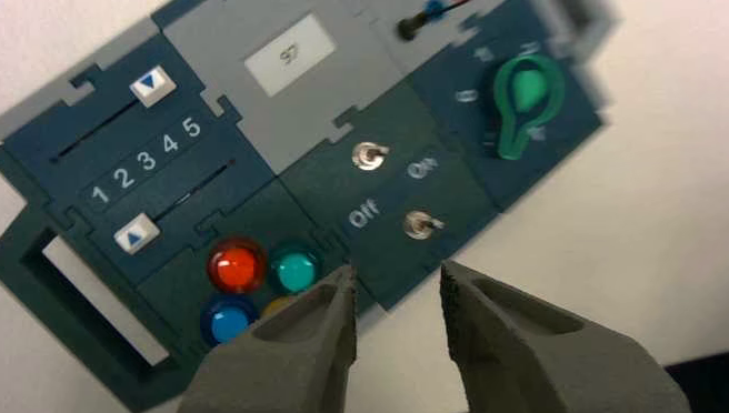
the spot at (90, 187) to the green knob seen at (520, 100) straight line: 24.6 centimetres
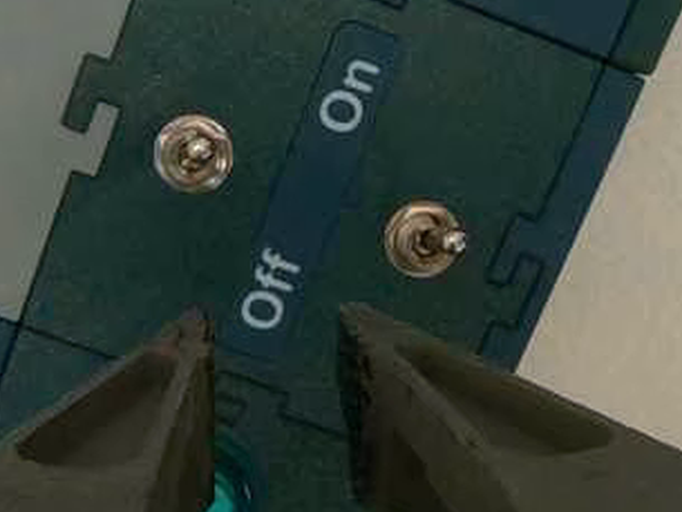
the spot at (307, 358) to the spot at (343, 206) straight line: 3.5 centimetres
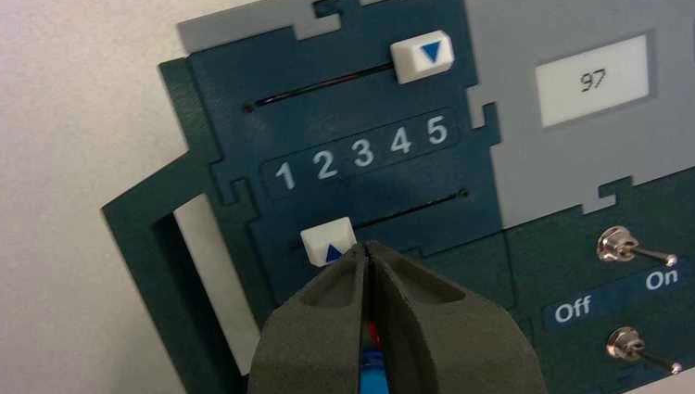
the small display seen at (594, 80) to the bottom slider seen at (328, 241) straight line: 12.2 centimetres
